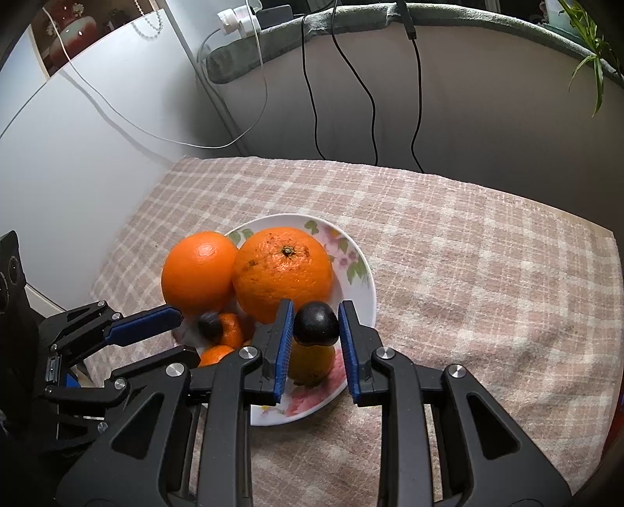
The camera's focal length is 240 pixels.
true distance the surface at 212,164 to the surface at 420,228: 369 mm
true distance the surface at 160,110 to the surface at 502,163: 666 mm
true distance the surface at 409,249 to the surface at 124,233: 499 mm
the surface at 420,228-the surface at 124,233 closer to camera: the surface at 420,228
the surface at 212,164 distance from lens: 398 mm
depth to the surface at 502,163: 271 mm
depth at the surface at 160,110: 387 mm
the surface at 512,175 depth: 272 mm
